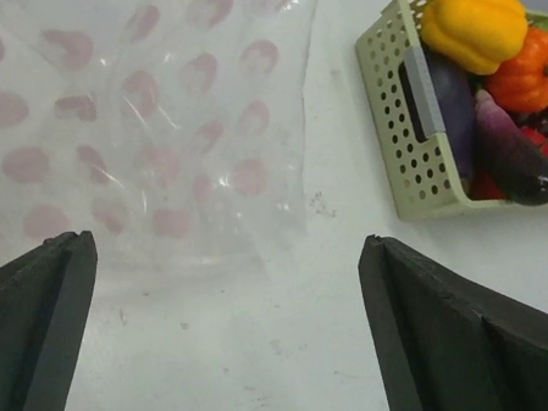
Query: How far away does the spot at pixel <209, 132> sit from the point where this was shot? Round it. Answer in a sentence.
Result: The camera is 43 cm from the spot at pixel <209, 132>.
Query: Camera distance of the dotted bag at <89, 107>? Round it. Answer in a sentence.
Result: The depth is 39 cm.
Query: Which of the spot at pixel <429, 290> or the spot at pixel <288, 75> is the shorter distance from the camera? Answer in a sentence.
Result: The spot at pixel <429, 290> is closest.
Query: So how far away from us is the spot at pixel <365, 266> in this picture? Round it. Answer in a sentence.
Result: The camera is 15 cm from the spot at pixel <365, 266>.
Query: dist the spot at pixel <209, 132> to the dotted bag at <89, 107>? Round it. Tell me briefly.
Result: Just about 10 cm.
